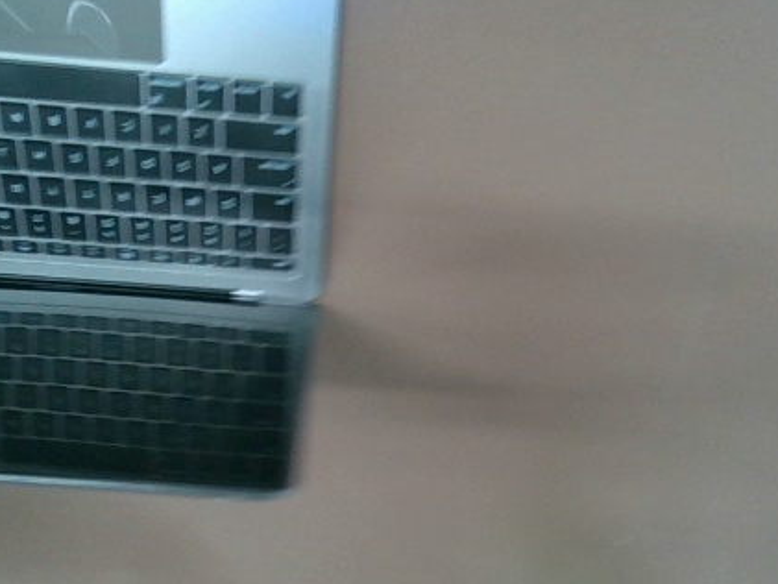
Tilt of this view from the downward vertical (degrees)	21
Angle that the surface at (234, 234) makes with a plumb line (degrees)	89
